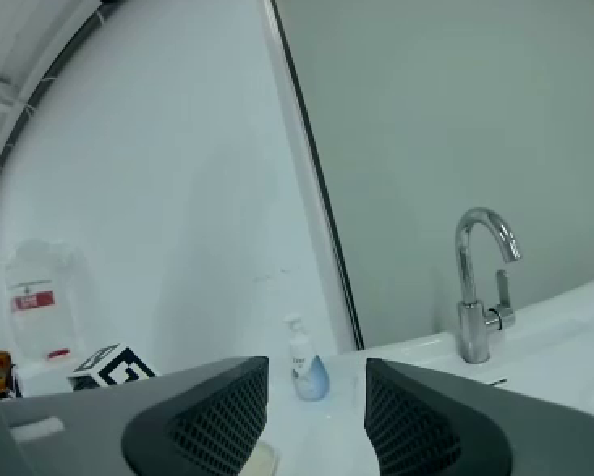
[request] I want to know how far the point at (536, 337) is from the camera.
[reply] 30.2 centimeters
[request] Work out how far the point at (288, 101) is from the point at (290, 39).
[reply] 32.7 centimeters
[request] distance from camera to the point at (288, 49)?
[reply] 70.8 centimeters
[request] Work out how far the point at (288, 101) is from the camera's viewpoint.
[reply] 61.2 centimeters
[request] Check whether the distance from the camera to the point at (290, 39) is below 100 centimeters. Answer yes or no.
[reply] yes
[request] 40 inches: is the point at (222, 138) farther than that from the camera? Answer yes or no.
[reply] no
